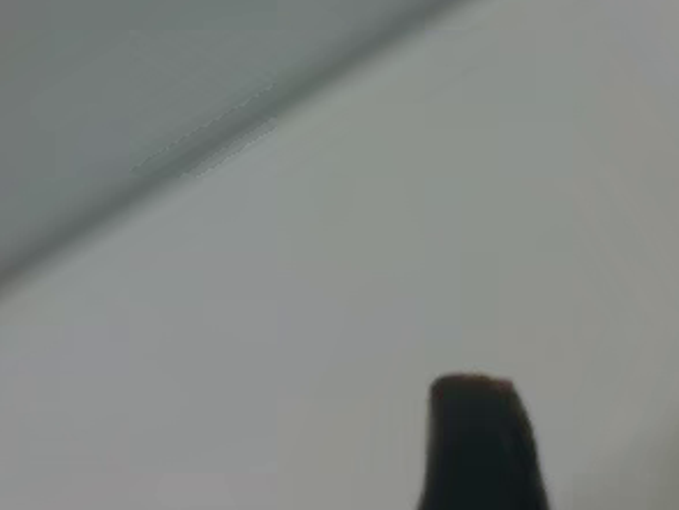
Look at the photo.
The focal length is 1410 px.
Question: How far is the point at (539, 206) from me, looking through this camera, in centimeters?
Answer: 55.0 cm

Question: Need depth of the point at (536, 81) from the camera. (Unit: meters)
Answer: 0.576 m

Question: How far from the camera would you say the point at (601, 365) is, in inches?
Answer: 20.5 in

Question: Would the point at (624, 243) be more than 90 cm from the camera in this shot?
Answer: no

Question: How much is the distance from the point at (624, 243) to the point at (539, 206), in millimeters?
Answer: 35 mm

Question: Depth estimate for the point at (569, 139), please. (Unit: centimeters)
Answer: 56.3 cm

